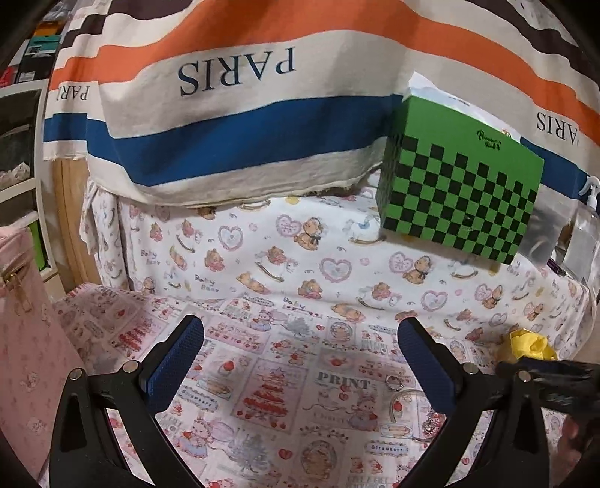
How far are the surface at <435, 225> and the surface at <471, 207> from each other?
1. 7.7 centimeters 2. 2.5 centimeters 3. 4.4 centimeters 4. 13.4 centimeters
3
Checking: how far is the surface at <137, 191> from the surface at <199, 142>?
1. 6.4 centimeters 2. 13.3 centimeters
2
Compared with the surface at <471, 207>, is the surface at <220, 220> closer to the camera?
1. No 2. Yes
1
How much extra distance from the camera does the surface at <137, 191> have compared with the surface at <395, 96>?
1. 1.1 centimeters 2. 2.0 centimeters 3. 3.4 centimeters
3
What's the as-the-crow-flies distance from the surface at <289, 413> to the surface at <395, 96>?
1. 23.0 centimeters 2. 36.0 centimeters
2
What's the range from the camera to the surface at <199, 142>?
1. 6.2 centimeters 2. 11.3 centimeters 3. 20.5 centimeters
3
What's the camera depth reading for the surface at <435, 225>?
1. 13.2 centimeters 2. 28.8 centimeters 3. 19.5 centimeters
3
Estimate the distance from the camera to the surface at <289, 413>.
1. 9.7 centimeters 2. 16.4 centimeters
2
